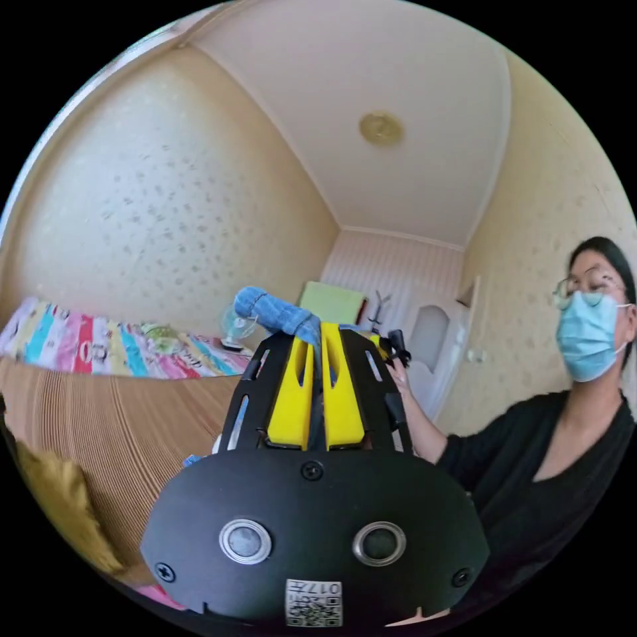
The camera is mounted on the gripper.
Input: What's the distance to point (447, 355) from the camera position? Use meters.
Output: That's 2.436 m.
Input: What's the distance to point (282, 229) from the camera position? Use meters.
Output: That's 2.354 m.
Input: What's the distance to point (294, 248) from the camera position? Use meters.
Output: That's 2.679 m.
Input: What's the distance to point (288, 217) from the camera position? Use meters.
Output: That's 2.365 m.
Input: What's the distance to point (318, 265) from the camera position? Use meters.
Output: That's 3.333 m.
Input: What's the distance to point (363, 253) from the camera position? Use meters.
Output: That's 3.212 m.
